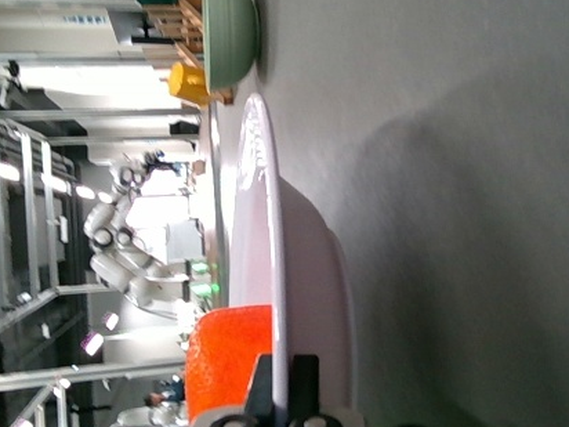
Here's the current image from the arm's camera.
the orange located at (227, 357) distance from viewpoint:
192 millimetres
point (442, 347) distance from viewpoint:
176 millimetres
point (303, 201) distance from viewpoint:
184 millimetres
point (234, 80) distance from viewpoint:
601 millimetres
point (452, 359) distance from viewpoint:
170 millimetres
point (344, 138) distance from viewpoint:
282 millimetres
